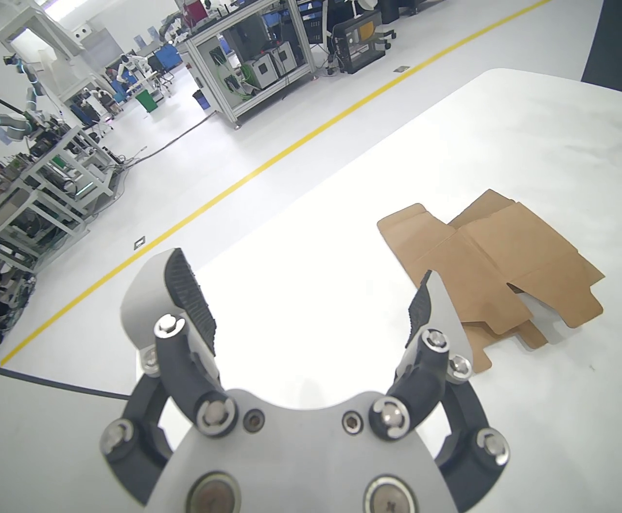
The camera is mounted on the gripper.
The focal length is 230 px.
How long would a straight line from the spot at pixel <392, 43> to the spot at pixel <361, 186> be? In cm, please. approx. 331 centimeters
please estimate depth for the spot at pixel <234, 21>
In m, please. approx. 2.09 meters
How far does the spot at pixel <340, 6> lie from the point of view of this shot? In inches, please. approx. 87 inches
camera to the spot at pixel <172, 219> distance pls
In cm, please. approx. 206 centimeters
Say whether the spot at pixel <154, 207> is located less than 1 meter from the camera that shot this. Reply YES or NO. NO
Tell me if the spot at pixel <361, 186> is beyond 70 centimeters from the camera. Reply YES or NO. NO
